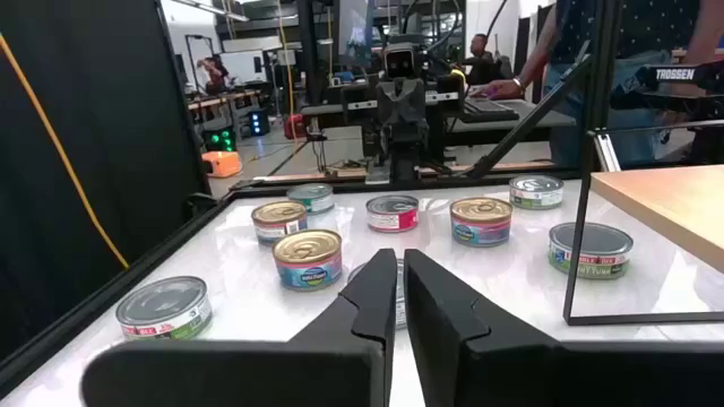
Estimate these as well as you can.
Were the two exactly the same model, which would appear bigger in this gripper's view, the red-labelled can located at (390, 208) or the silver-lidded can located at (164, 311)?
The silver-lidded can.
To bring the silver-lidded can located at (164, 311) into the middle of the view after focusing on the red-labelled can located at (390, 208), should I tell the operator to pan right or left?
Left.
Sweeping upward from the bottom border of the picture, would the red-labelled can located at (390, 208) be reached before the silver-lidded can located at (164, 311)?
No.
Going to the red-labelled can located at (390, 208) after the silver-lidded can located at (164, 311), would the gripper head right or left?
Right.
